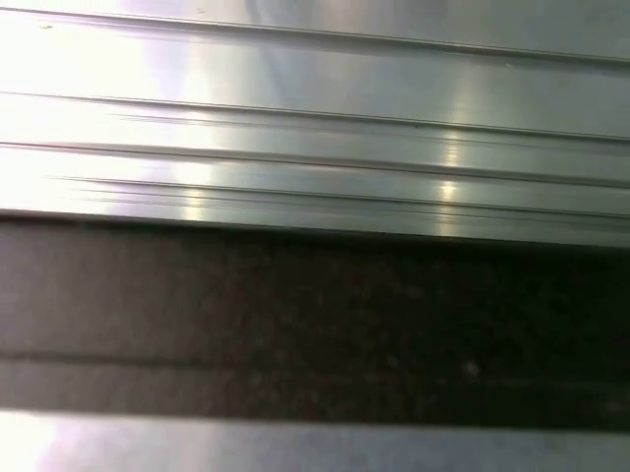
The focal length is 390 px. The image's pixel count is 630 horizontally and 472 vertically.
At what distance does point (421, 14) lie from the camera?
0.592ft
